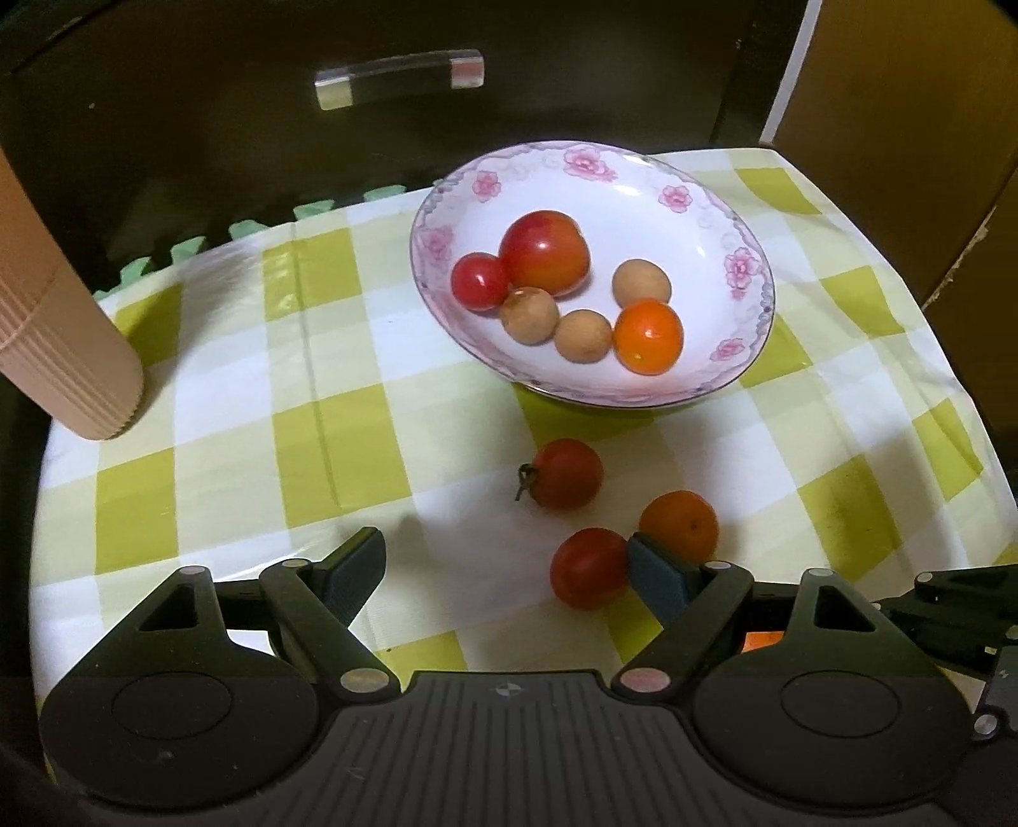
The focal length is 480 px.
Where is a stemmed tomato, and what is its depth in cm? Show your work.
Location: (565, 474)
Edge pixels: (518, 471), (603, 477)
Apparent size = √((603 − 518)² + (477 − 471)²) = 85 px
Actual size ≈ 3.3 cm
Depth = focal length × actual size / apparent size = 480 × 3.3 / 85 = 18.6 cm
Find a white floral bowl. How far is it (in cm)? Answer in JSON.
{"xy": [726, 215], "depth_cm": 23.1}
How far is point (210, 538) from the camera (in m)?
0.173
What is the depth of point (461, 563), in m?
0.179
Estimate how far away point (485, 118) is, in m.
0.246
